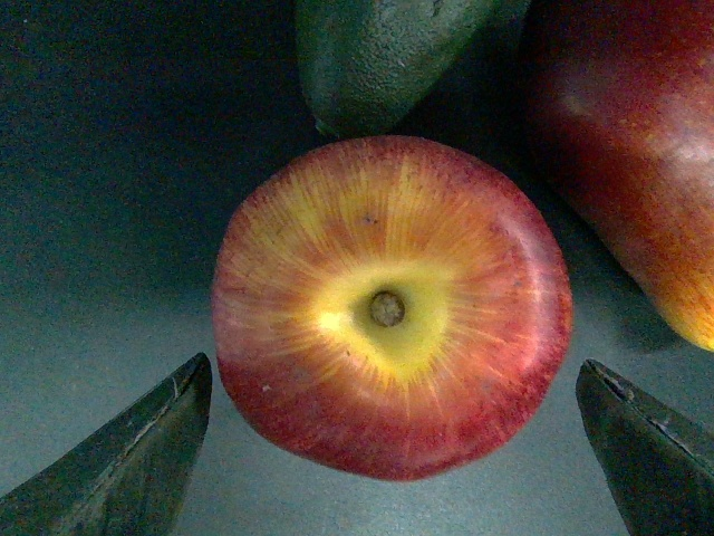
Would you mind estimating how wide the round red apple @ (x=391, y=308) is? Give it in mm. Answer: 70 millimeters
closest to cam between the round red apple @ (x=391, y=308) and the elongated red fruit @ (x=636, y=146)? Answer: the round red apple
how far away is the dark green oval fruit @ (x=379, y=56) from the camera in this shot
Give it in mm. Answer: 104 millimeters
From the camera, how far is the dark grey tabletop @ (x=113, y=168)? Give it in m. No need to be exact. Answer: 0.14 meters
